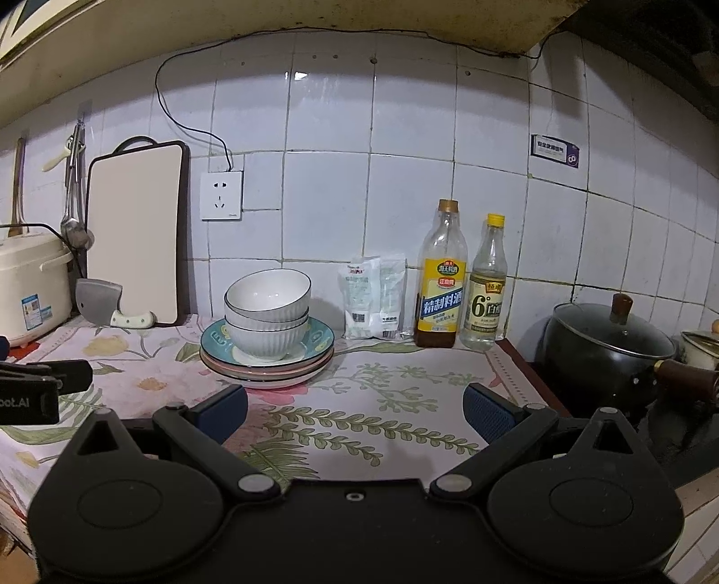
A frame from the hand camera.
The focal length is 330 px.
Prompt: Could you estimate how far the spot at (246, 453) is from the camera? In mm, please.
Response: About 315 mm.

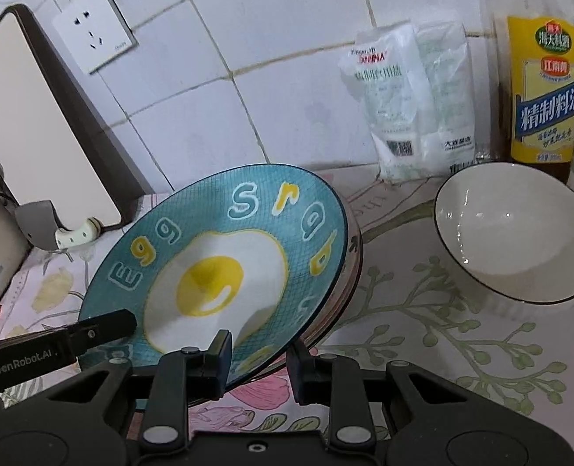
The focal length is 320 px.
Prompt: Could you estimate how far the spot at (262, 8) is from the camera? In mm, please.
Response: About 248 mm.

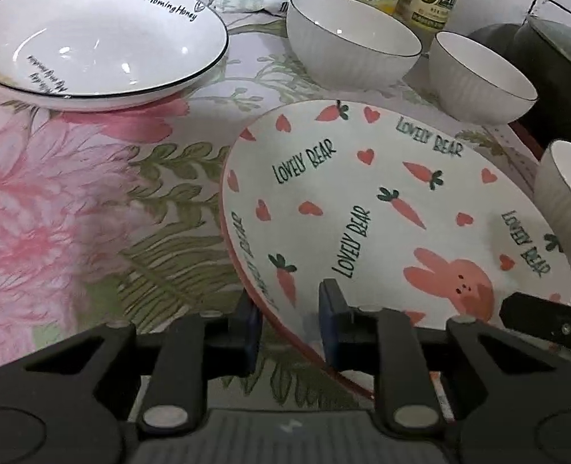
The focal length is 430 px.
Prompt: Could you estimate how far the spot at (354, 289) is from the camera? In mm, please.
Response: About 189 mm.

